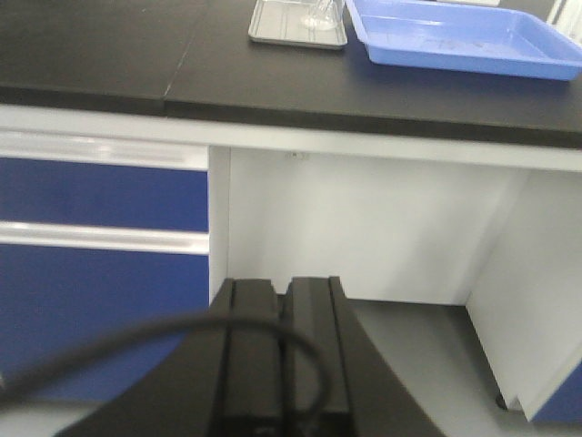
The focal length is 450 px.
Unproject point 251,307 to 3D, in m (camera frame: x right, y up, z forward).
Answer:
(-0.007, -0.026, 0.108)

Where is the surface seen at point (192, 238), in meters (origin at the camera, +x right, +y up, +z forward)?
(-0.125, -0.058, 0.637)

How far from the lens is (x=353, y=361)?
0.086 m

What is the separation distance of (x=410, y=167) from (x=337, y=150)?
0.532 meters

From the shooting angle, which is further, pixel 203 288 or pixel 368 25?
pixel 368 25

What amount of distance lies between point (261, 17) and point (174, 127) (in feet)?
1.181

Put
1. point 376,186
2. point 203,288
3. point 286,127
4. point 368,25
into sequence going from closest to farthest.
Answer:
1. point 286,127
2. point 203,288
3. point 368,25
4. point 376,186

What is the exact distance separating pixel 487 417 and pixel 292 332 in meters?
1.166

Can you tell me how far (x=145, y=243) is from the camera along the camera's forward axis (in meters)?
0.639

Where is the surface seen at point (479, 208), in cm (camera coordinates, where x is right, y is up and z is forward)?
(48.2, -2.6, 109.0)

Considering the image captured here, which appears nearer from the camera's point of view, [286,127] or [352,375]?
[352,375]

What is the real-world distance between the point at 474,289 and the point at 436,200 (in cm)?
34.2

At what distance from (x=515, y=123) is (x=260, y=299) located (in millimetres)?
495

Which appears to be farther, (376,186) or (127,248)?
(376,186)

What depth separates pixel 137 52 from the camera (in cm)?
58.7

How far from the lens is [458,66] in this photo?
0.619m

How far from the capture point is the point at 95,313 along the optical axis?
0.727 meters

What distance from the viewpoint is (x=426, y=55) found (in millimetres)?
610

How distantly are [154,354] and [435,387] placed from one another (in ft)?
2.256

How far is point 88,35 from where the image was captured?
61.9 cm

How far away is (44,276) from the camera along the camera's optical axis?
0.676m

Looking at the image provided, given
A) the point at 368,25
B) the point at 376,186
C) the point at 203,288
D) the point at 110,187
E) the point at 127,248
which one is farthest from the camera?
the point at 376,186

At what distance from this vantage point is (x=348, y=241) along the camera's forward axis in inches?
45.55
